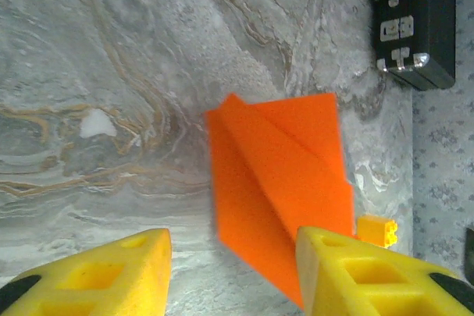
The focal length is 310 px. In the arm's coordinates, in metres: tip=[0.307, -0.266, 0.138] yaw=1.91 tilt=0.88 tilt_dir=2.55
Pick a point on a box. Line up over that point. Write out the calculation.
Box: at (415, 12)
Going straight down, the gripper lands at: (89, 193)
Offset right in the picture: about 0.385 m
Offset up in the picture: about 0.199 m
Picture right, in the arm's axes = (cos(yaw), sin(yaw)) = (cos(1.91), sin(1.91)) = (-0.333, 0.943)
Picture up, in the arm's axes = (-sin(yaw), cos(yaw)) = (-0.943, -0.333)
Move = offset right * picture right + offset up * picture up = 0.385 * (-0.333, 0.943) + 0.199 * (-0.943, -0.333) = (-0.316, 0.297) m
Goal = tip + move = (0.307, -0.266) + (-0.316, 0.297) = (-0.009, 0.031) m
Length of the move = sqrt((-0.316)^2 + 0.297^2) = 0.434 m
Lined up before the move (within 0.02 m)? 0.434 >= 0.02, so no
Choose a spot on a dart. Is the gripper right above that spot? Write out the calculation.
Dart: at (275, 191)
Going straight down, the gripper lands at: (89, 193)
Offset right in the picture: about 0.101 m
Offset up in the picture: about -0.003 m
Picture right, in the arm's axes = (cos(yaw), sin(yaw)) = (cos(1.91), sin(1.91)) = (-0.333, 0.943)
Picture up, in the arm's axes = (-sin(yaw), cos(yaw)) = (-0.943, -0.333)
Move = offset right * picture right + offset up * picture up = 0.101 * (-0.333, 0.943) + (-0.003) * (-0.943, -0.333) = (-0.031, 0.096) m
Goal = tip + move = (0.307, -0.266) + (-0.031, 0.096) = (0.276, -0.170) m
Length of the move = sqrt((-0.031)^2 + 0.096^2) = 0.101 m
Lined up (within 0.02 m)? 0.101 >= 0.02, so no
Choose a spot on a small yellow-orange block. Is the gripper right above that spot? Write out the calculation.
Small yellow-orange block: at (376, 229)
Going straight down, the gripper lands at: (89, 193)
Offset right in the picture: about 0.354 m
Offset up in the picture: about -0.088 m
Picture right, in the arm's axes = (cos(yaw), sin(yaw)) = (cos(1.91), sin(1.91)) = (-0.333, 0.943)
Picture up, in the arm's axes = (-sin(yaw), cos(yaw)) = (-0.943, -0.333)
Move = offset right * picture right + offset up * picture up = 0.354 * (-0.333, 0.943) + (-0.088) * (-0.943, -0.333) = (-0.035, 0.363) m
Goal = tip + move = (0.307, -0.266) + (-0.035, 0.363) = (0.272, 0.097) m
Length of the move = sqrt((-0.035)^2 + 0.363^2) = 0.365 m
Lined up (within 0.02 m)? 0.365 >= 0.02, so no
